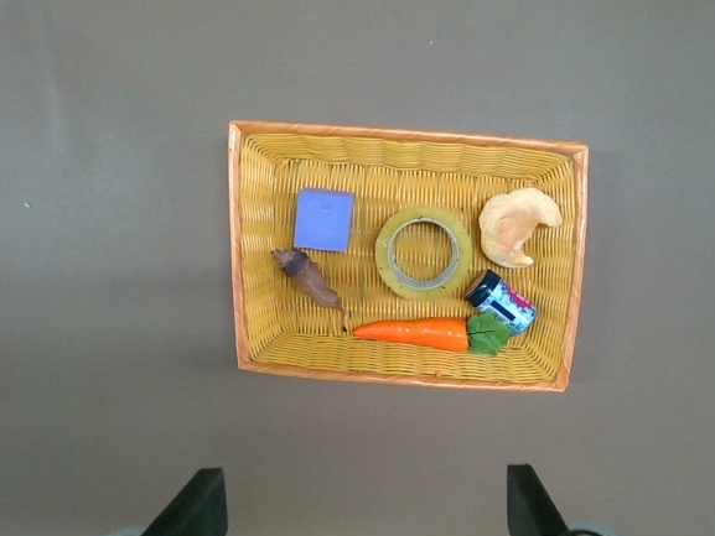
For alignment with the tray located at column 403, row 370, is a rightward move of the end effector required?
[A] Yes [B] No
Answer:
A
Along the approach direction, how far must the gripper still advance to reach the tray located at column 403, row 370?
[A] 69 cm [B] 40 cm [C] 23 cm [D] 120 cm
Answer:
B
